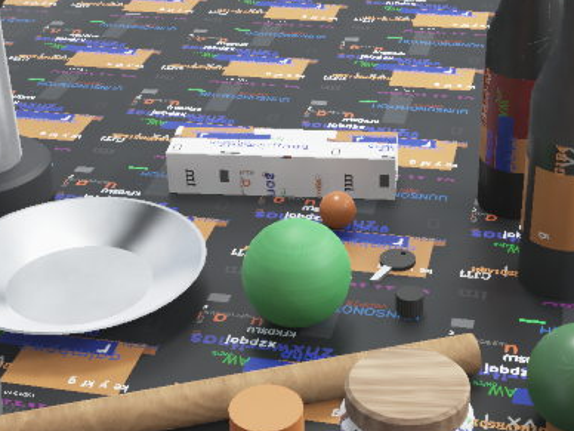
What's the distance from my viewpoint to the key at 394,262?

roughly 32.2 inches

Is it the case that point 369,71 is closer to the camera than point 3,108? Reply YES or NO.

NO

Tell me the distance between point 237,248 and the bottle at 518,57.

roughly 9.7 inches

